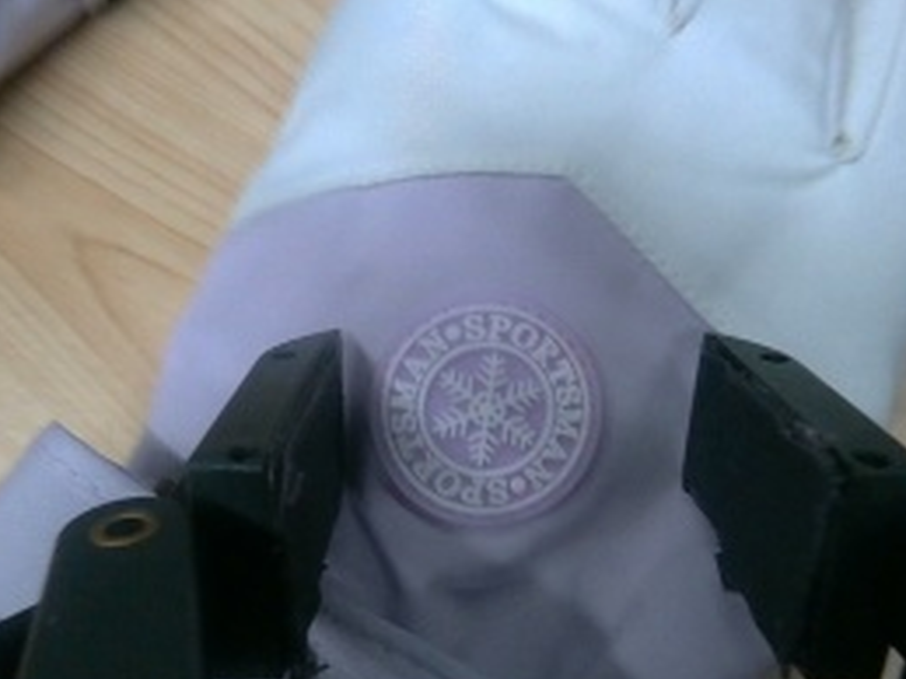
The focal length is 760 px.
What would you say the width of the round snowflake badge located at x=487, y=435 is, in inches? 1.1in
